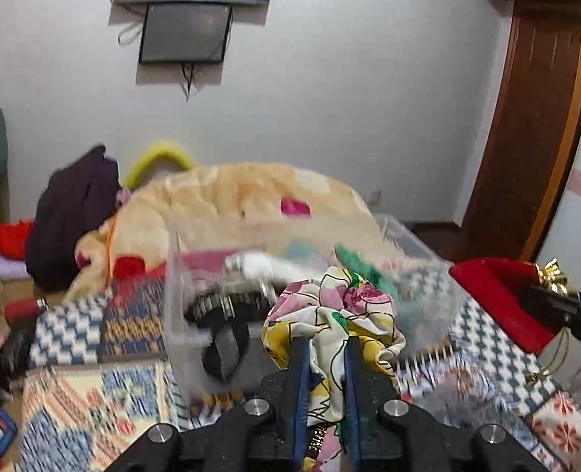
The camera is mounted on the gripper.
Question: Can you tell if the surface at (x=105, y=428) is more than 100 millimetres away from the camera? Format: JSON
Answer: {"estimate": true}

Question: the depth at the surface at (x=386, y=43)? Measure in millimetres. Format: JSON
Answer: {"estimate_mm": 1510}

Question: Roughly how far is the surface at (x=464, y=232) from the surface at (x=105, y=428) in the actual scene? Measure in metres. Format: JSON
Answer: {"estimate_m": 2.596}

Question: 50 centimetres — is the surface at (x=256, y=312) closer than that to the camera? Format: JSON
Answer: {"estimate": true}

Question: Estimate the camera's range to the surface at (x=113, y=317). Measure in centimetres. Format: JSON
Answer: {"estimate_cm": 27.9}

